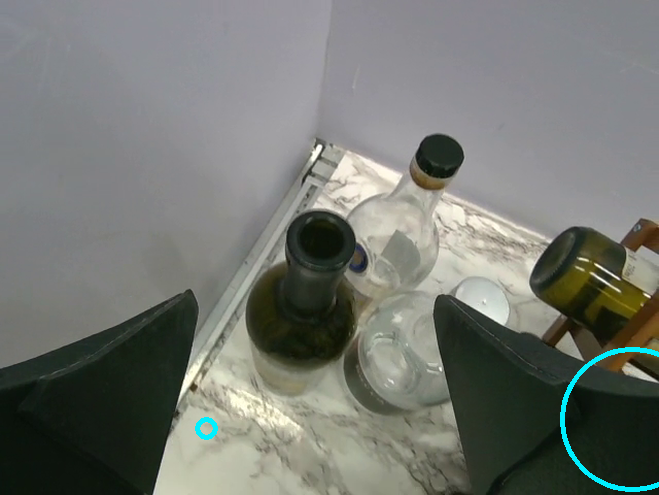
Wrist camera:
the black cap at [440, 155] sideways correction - right 7.3 cm
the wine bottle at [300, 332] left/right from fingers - left 1.3 cm
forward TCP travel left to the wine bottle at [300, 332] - 3.7 cm
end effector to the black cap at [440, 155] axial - 12.3 cm
